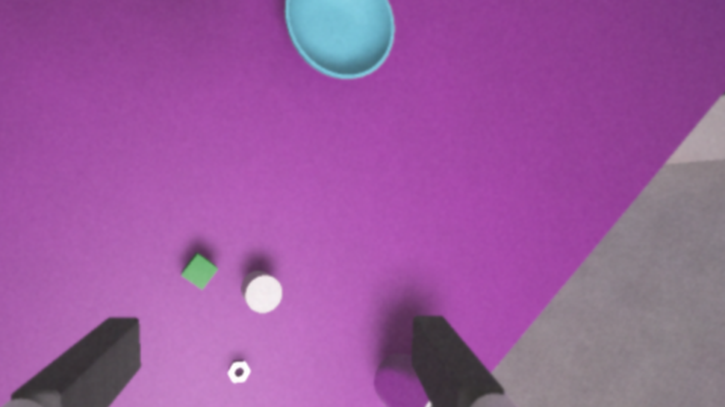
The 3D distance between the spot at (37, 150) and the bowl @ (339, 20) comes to 11.6 in.
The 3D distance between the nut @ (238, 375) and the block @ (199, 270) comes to 4.2 in.
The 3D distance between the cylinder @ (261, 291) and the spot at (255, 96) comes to 7.1 in.
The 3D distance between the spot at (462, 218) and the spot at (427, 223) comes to 1.9 in.
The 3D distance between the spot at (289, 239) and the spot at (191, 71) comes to 7.0 in.
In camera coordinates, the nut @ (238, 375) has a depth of 14.0 in.
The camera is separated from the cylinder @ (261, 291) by 13.3 in.
